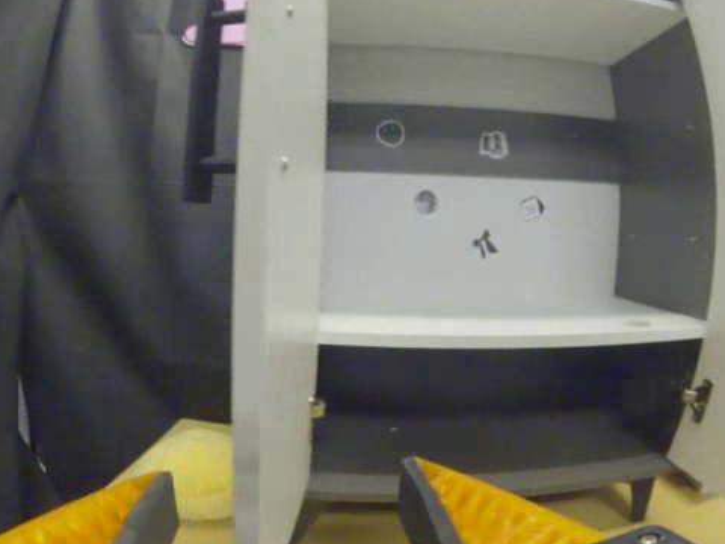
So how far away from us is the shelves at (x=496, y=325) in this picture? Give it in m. approximately 0.545 m
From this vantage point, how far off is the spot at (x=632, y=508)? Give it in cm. approximately 56.1 cm
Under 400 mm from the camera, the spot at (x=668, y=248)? no
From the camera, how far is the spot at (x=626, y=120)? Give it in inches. approximately 27.9 in
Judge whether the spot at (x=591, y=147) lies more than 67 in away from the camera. no
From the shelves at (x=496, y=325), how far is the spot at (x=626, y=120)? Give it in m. approximately 0.495 m
